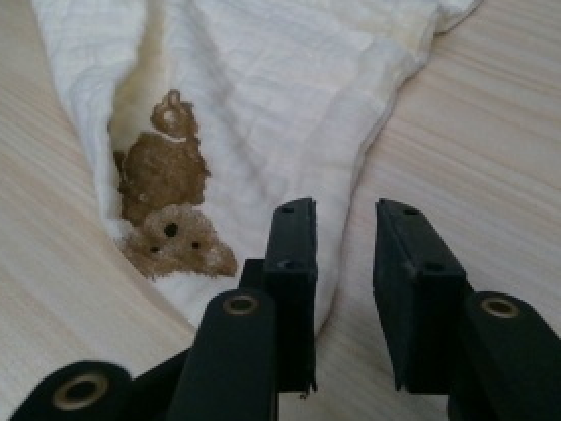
What's the additional depth of the surface at 468,11 compared with the surface at 555,413 in millimetres? No need to be exact. Just the number.
133
What distance separates the surface at 94,94 from the camera in millimetres? No need to be exact. Just the number.
163
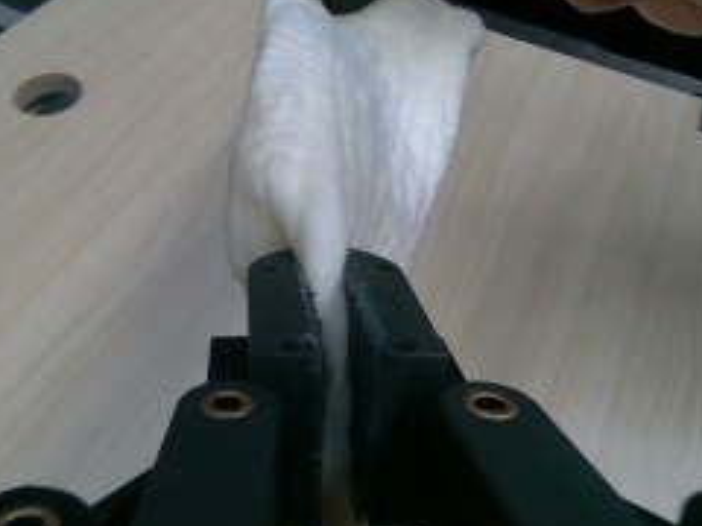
What's the additional depth of the surface at 7,77 compared with the surface at 408,305 in millimetres? No need to be exact. Just the number.
352
What distance separates the surface at 402,322 from the camera in millimetres? No need to be exact. Just the number.
86
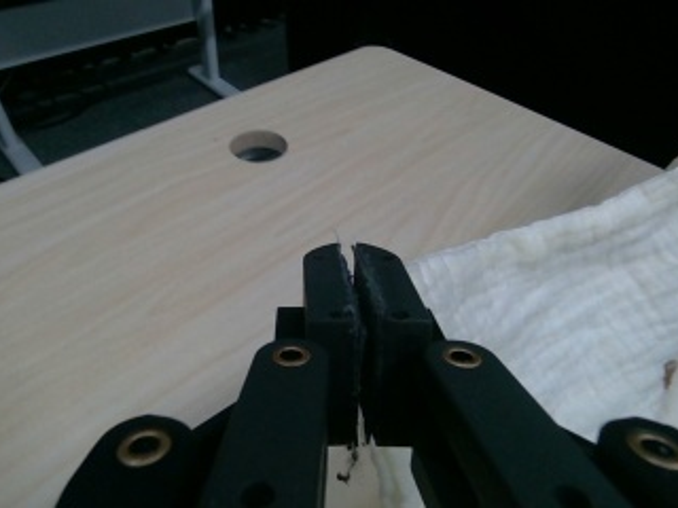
What's the additional depth of the surface at 90,77 compared with the surface at 185,418 in millimetres? No need to be exact. Just the number.
1537
What distance separates the surface at 617,172 from the camera in millimetres? No need to be exact. Just the number.
408
